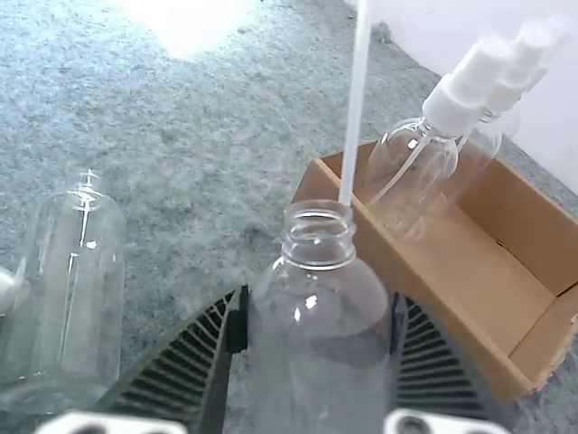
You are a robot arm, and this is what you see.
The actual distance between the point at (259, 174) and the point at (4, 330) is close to 0.175 metres.
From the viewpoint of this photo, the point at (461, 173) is 0.264 metres away.
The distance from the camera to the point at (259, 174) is 0.295 metres.
